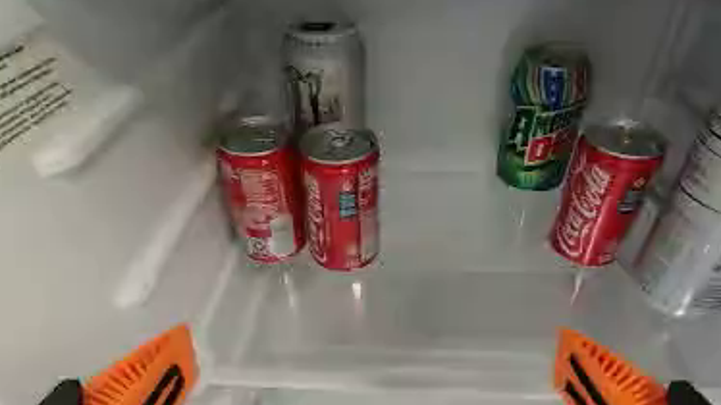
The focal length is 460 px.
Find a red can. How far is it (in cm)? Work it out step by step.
Location: (617, 155)
Edge pixels: (567, 257), (635, 121)
Apparent size = sqrt((635 - 567)^2 + (257 - 121)^2) = 152 px
Real size ≈ 11.0 cm
Depth = focal length * real size / apparent size = 460 * 11.0 / 152 = 33.3 cm
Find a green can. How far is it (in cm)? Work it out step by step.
Location: (550, 85)
Edge pixels: (531, 190), (556, 44)
Apparent size = sqrt((556 - 531)^2 + (190 - 44)^2) = 148 px
Real size ≈ 12.7 cm
Depth = focal length * real size / apparent size = 460 * 12.7 / 148 = 39.5 cm
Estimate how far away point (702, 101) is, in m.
0.368
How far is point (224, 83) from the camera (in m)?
0.358
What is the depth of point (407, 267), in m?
0.473
